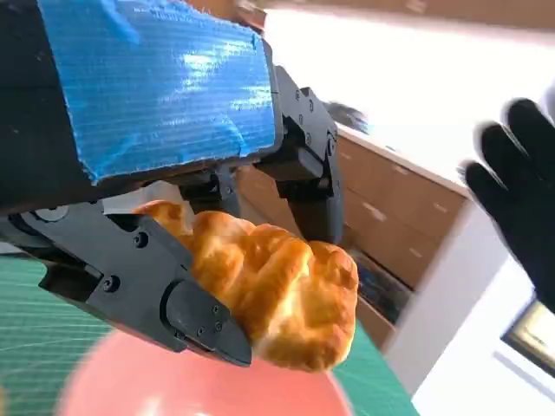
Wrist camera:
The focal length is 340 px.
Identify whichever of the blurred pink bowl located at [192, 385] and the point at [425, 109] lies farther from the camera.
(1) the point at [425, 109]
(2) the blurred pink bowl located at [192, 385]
(1)
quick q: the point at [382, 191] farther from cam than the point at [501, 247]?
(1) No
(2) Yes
(2)
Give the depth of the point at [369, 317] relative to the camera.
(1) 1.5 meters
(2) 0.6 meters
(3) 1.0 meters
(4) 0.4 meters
(1)
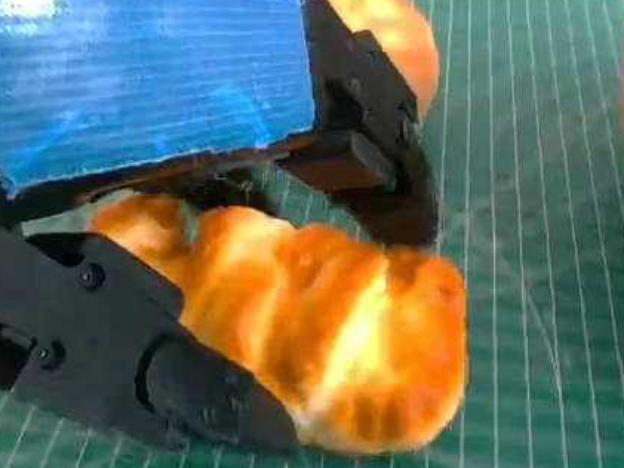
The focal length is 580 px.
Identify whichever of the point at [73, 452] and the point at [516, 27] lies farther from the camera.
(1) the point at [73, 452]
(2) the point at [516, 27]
(2)
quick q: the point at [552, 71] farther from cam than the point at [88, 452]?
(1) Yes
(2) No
(1)
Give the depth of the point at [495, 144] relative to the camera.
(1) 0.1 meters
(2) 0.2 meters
(2)
